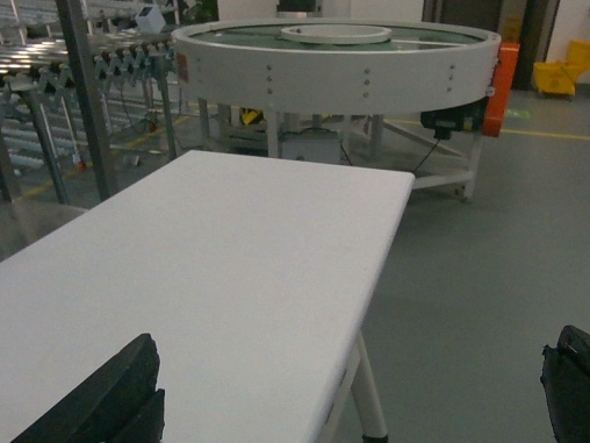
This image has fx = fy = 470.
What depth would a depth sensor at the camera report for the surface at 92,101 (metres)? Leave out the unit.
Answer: 1.214
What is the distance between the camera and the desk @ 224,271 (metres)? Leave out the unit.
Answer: 0.626
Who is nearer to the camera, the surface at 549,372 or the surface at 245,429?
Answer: surface at 549,372
